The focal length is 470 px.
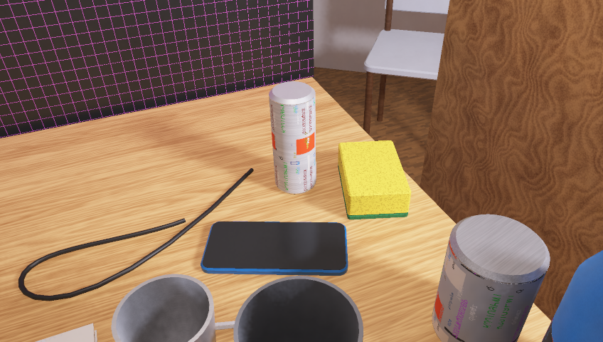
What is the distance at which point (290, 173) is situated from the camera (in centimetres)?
56.8

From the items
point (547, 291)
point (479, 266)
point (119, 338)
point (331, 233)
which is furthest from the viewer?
point (547, 291)

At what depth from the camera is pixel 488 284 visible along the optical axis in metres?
0.345

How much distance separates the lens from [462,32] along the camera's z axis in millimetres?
889

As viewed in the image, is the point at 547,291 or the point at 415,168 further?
the point at 415,168

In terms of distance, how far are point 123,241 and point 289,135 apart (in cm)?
22.3

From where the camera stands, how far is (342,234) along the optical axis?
52.1cm

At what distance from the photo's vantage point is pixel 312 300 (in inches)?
14.51

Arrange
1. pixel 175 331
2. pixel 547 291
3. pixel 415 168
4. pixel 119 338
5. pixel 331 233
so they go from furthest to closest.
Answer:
pixel 415 168 > pixel 547 291 > pixel 331 233 > pixel 175 331 > pixel 119 338

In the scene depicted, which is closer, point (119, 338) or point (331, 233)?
point (119, 338)

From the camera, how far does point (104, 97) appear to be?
2.499 feet

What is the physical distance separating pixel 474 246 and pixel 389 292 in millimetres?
129

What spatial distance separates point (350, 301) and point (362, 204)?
0.211 metres

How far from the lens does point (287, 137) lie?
21.18 inches

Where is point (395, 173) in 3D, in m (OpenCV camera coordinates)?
(0.112, 0.003, 0.559)

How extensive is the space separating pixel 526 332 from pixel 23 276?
1.639 ft

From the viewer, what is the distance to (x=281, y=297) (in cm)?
36.5

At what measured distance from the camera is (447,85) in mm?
970

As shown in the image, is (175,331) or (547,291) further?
(547,291)

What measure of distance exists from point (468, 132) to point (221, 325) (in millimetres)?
692

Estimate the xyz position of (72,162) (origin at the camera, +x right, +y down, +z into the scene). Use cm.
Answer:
(-32.3, -1.3, 66.2)

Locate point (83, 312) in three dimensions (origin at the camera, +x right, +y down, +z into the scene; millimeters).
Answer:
(-212, 137, 455)

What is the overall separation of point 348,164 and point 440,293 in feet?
0.712
